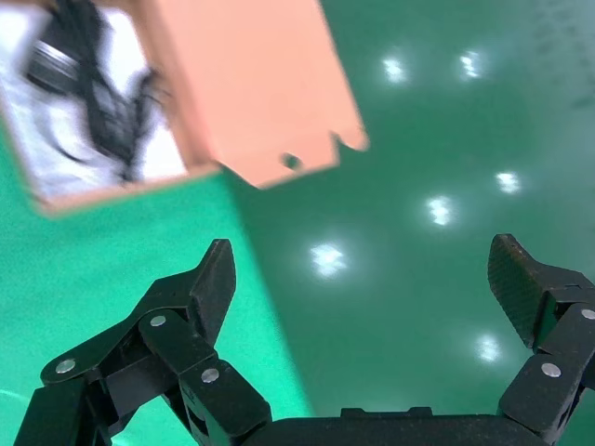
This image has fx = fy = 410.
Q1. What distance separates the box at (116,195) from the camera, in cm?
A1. 45.5

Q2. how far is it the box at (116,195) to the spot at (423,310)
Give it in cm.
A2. 49.8

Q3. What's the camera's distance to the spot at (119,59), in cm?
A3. 48.6

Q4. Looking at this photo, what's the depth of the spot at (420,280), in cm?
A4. 68.6

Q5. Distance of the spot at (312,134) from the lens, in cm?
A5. 55.1

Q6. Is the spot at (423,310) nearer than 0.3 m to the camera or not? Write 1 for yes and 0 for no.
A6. 0

